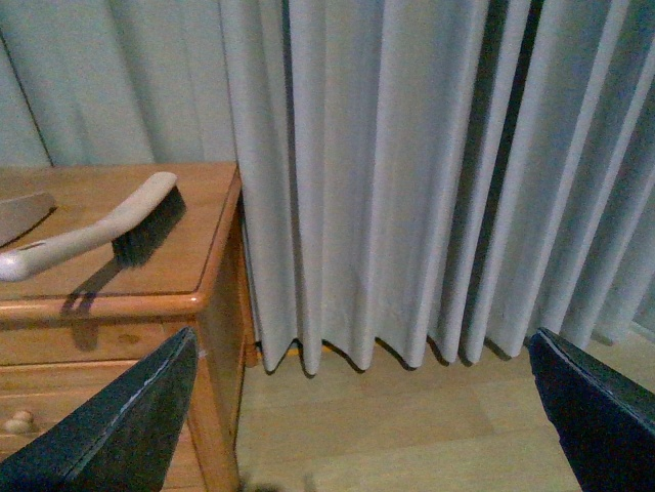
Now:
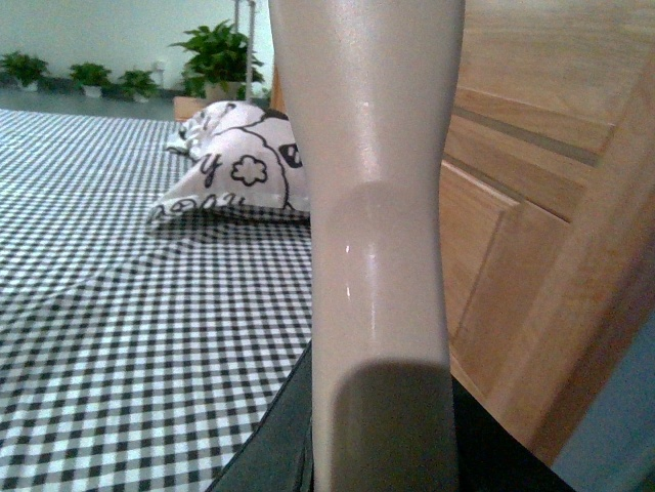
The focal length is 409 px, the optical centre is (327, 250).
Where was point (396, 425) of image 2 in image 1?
moved
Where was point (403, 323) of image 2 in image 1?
moved
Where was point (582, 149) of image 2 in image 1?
out of view
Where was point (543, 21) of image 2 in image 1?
out of view
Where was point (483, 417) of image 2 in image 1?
on the gripper
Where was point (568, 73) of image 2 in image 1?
out of view
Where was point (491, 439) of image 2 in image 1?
on the gripper
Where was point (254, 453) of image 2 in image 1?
on the gripper
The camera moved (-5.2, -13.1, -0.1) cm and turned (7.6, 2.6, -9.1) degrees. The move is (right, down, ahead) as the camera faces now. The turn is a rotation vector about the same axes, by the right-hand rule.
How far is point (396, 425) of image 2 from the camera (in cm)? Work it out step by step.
Same point in image 1: it moved, so can't triangulate
Depth by eye ≈ 6.3 cm
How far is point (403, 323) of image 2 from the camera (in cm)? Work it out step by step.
Same point in image 1: it moved, so can't triangulate
Depth by eye ≈ 6.7 cm
